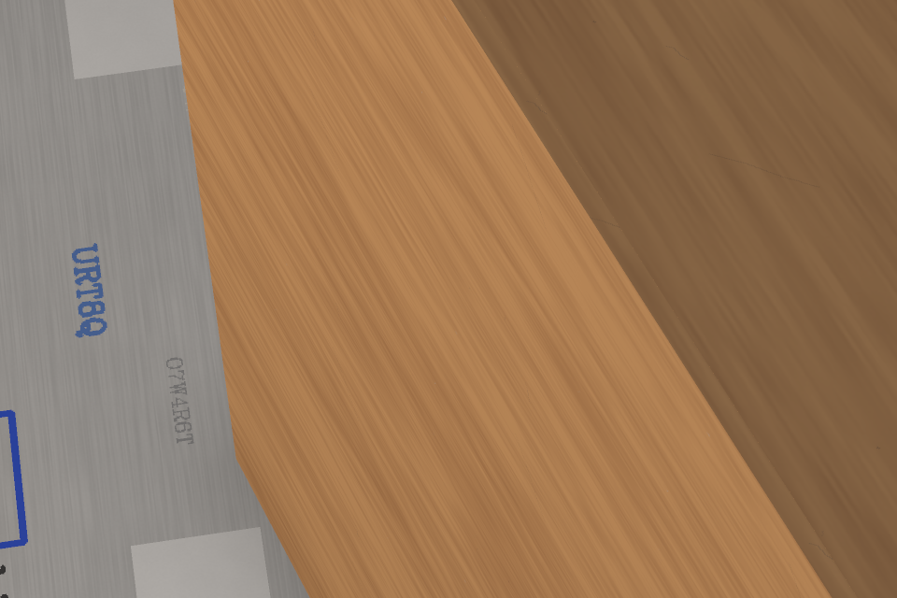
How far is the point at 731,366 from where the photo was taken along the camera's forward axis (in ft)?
2.008

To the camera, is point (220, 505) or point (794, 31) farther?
point (220, 505)

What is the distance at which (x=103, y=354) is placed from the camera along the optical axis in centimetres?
114.0

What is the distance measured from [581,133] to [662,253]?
0.032 m

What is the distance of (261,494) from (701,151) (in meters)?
0.477

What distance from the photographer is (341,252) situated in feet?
2.771

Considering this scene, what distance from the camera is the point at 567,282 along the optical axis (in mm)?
663

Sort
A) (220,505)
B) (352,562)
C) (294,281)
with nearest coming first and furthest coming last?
(294,281) < (352,562) < (220,505)

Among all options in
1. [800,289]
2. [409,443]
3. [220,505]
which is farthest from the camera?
[220,505]

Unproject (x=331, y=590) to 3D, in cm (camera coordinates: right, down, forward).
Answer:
(-3.7, 9.1, 104.2)

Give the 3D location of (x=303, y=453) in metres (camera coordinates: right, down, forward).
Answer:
(-0.043, 0.046, 0.998)

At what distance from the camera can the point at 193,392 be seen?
44.48 inches

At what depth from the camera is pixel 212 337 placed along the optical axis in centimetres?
114.3

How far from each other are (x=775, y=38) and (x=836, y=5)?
0.60 inches

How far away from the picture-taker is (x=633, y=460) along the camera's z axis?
0.668 metres

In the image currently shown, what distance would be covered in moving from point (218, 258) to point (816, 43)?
1.247ft

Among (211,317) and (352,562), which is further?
(211,317)

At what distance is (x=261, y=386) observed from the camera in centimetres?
102.0

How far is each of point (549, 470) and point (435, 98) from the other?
88 mm

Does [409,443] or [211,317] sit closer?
[409,443]

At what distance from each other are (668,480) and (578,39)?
0.088 meters

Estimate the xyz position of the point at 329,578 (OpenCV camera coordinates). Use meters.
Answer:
(-0.037, 0.087, 1.037)

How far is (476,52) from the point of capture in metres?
0.662
